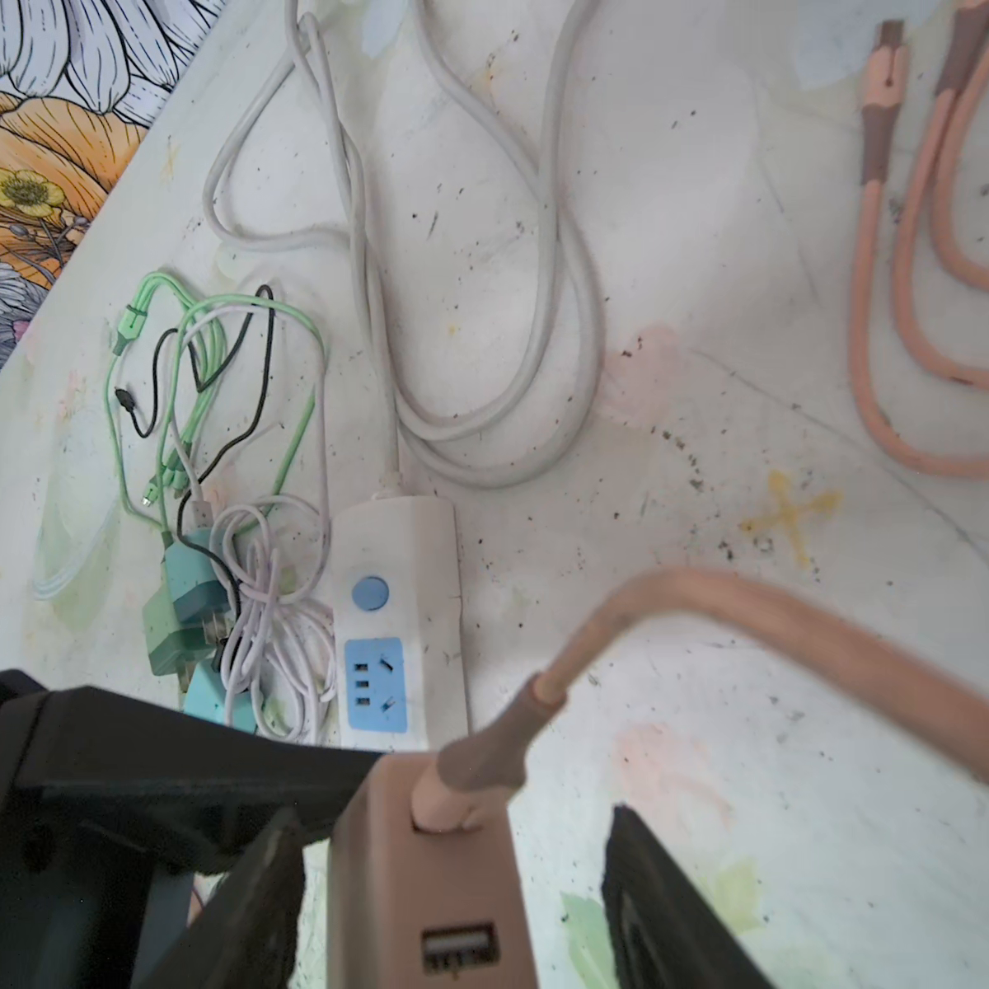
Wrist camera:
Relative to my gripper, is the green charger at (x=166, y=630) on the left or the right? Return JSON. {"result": "left"}
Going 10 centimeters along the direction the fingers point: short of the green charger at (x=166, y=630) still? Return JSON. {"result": true}
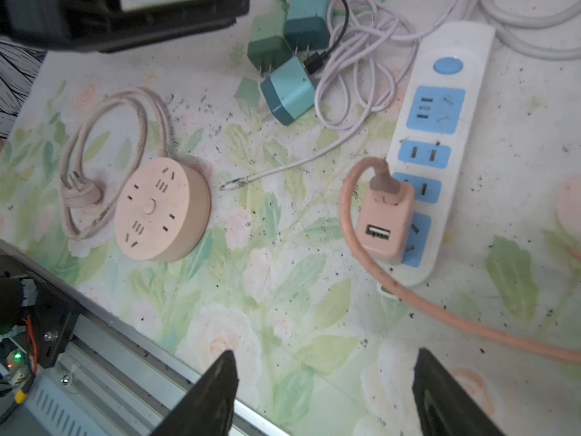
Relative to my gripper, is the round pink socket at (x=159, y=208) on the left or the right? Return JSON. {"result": "left"}
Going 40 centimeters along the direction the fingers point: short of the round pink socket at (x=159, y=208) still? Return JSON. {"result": false}
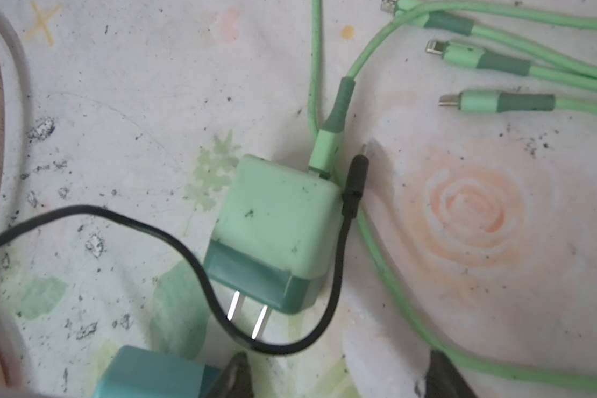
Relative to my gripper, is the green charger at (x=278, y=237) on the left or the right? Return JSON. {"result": "left"}
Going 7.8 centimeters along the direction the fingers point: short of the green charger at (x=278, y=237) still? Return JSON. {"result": false}
